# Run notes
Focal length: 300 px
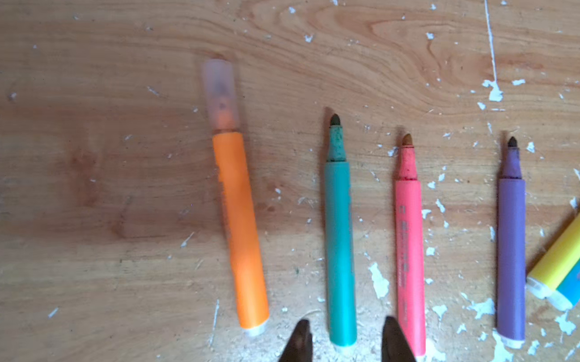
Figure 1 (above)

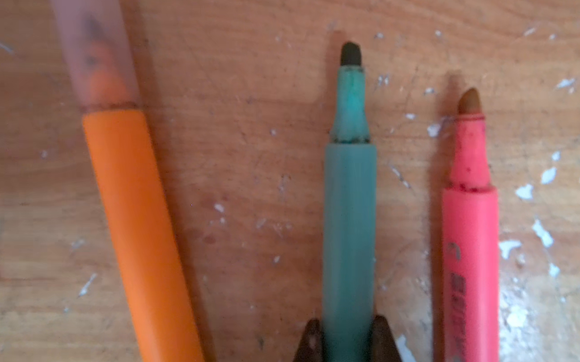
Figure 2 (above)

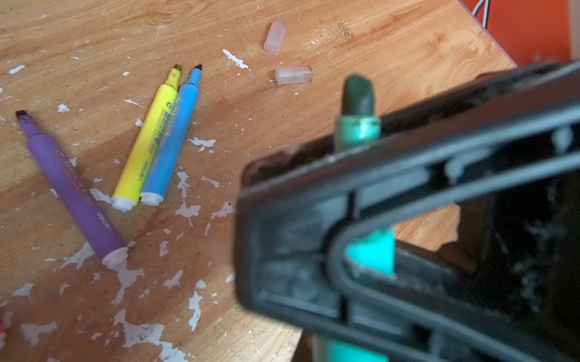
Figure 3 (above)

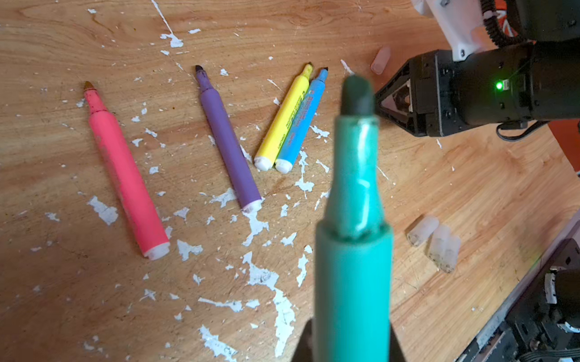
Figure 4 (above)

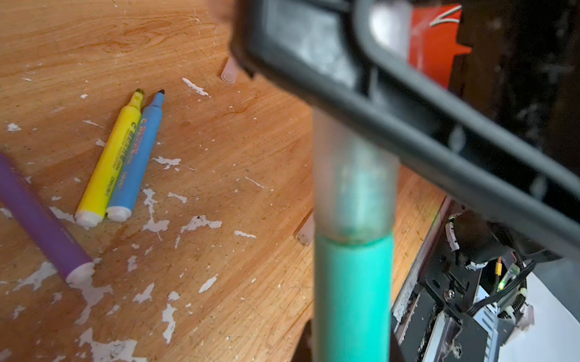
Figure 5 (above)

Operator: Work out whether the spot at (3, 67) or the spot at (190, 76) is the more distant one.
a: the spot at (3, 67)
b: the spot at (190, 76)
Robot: b
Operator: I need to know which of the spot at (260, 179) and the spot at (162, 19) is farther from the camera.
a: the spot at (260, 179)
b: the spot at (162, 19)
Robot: b
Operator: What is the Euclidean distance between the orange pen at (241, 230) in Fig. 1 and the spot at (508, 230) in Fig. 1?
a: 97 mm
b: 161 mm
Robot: b
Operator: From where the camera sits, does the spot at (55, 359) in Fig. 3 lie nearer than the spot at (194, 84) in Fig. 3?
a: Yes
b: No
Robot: a
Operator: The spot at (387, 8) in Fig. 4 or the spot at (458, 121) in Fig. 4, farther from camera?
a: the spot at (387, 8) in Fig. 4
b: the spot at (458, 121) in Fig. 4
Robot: a
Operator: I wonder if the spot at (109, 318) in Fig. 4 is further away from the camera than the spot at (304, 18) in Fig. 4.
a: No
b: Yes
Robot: a
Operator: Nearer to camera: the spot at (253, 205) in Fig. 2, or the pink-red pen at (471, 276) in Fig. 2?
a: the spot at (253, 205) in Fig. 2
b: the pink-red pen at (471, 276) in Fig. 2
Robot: b
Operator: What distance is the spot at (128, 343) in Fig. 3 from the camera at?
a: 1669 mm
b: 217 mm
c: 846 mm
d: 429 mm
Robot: b
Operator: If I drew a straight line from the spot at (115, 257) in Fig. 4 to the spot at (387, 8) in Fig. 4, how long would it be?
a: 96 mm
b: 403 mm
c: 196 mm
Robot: b
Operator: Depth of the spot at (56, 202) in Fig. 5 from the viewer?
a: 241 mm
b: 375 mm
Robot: a
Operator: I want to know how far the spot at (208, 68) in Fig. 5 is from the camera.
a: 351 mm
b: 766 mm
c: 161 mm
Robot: a
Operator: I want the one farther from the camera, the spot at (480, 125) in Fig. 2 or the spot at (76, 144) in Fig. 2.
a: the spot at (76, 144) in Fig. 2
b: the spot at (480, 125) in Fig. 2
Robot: a
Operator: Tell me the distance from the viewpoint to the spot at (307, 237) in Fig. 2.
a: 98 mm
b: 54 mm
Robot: a
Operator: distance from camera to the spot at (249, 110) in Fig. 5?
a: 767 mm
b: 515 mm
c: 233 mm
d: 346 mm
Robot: d
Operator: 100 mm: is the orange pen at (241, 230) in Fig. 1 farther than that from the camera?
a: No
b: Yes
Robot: b
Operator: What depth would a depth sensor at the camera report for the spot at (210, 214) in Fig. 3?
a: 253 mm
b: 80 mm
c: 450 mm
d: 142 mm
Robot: a
